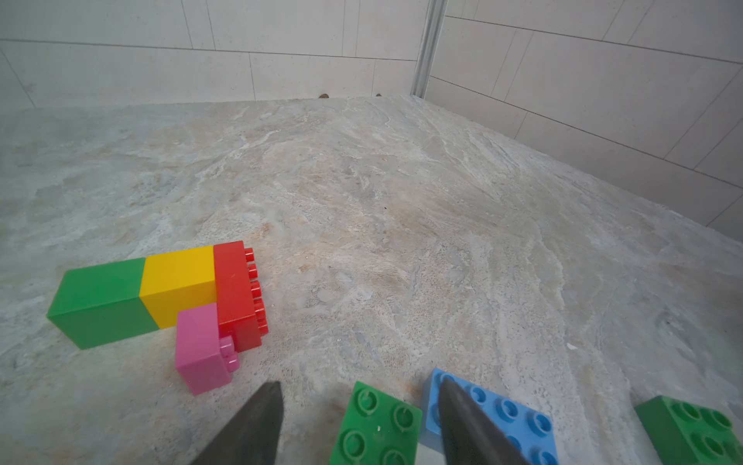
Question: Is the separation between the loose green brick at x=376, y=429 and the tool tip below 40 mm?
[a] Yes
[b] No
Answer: [a] Yes

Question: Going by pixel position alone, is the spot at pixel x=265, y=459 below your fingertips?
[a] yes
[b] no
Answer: [a] yes

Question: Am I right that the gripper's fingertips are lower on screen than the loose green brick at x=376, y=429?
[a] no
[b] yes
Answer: [a] no

